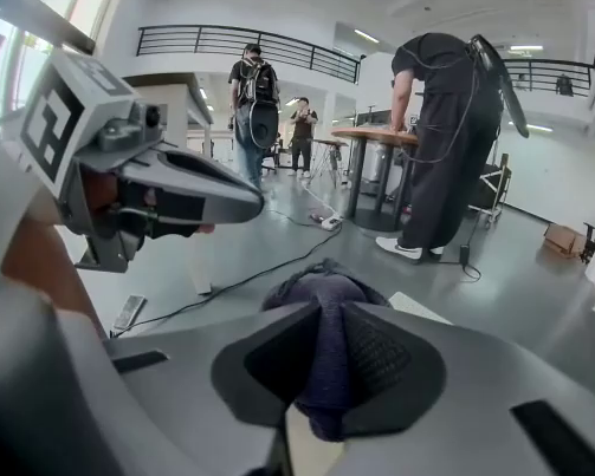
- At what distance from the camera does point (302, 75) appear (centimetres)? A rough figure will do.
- ~368 cm.
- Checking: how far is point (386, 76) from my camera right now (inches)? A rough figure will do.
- ~114 in.
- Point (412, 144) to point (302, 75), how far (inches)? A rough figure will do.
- ~183 in.
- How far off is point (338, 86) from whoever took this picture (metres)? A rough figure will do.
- ~3.96 m.
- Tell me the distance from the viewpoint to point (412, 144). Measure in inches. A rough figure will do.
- ~40 in.
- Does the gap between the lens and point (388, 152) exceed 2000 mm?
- No.
